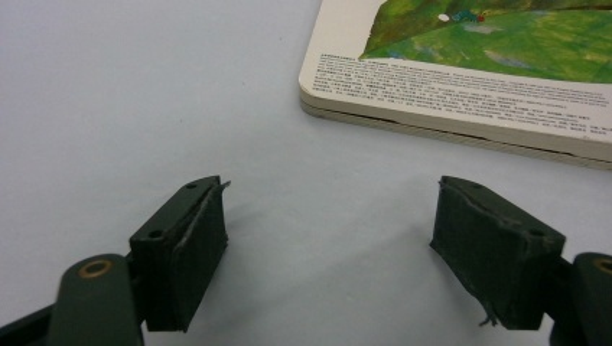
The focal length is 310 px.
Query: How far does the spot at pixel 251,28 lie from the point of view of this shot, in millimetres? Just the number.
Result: 162
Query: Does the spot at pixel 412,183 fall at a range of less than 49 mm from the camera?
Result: No.
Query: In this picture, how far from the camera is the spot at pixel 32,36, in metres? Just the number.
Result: 0.15
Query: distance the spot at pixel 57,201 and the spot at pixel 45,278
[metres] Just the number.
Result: 0.03
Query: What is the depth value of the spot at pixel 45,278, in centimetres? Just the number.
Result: 10
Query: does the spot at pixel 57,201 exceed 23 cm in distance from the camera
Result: No.
